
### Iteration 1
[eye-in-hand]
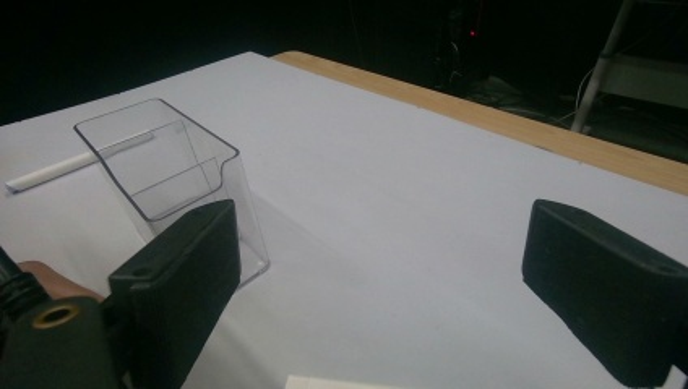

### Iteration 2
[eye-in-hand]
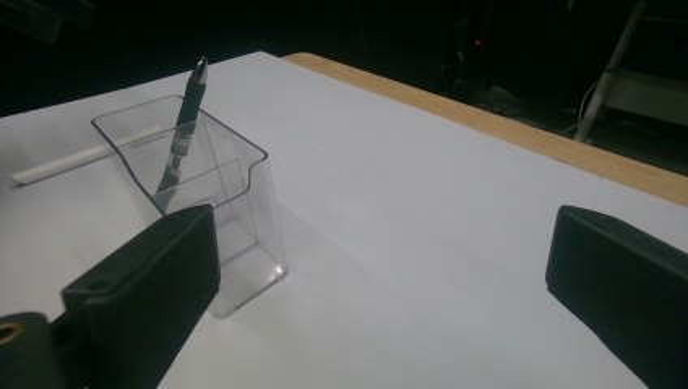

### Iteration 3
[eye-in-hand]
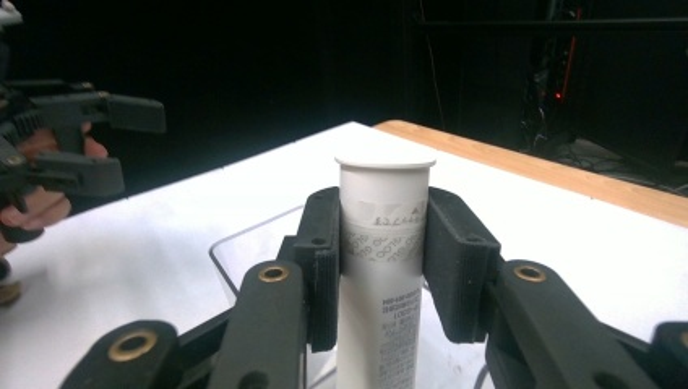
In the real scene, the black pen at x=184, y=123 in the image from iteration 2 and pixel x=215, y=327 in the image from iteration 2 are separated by 0.14 m, point to point.
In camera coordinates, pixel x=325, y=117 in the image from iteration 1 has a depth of 0.46 m.
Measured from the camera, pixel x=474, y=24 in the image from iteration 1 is 2.01 m away.
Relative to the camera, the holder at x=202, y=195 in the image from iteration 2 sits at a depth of 0.22 m.
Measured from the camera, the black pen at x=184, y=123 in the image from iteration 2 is 0.24 m away.
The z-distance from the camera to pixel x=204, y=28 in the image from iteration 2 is 0.98 m.
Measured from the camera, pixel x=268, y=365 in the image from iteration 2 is 0.21 m away.
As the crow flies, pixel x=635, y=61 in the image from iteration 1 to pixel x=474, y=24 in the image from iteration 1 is 0.86 m.
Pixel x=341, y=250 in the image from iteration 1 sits 0.28 m from the camera.
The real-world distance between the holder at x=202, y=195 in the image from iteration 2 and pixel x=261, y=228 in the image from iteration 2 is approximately 0.04 m.
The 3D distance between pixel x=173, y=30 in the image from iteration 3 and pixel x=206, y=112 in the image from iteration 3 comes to 0.19 m.
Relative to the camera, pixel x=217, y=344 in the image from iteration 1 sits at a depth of 0.22 m.
